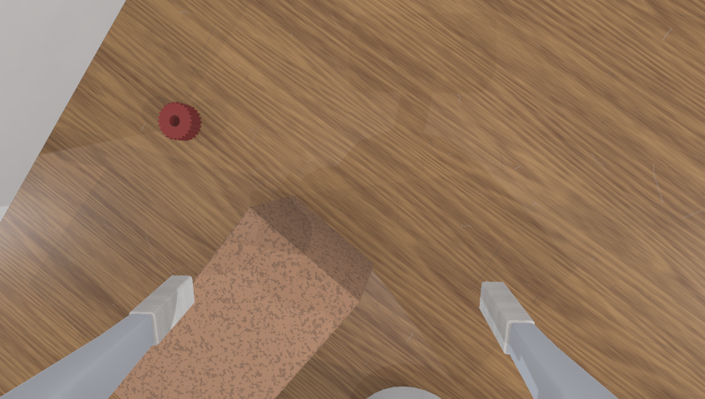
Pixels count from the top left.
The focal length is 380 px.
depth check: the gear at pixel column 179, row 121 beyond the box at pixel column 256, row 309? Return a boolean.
True
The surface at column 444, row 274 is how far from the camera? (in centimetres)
It's roughly 20.4 centimetres from the lens.
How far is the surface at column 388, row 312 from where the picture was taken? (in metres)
It's 0.210 metres away.
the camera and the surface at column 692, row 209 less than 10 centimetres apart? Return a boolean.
False
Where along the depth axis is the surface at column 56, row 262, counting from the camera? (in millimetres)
Depth: 240 millimetres.
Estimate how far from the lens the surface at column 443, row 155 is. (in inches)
Depth: 7.8 inches.
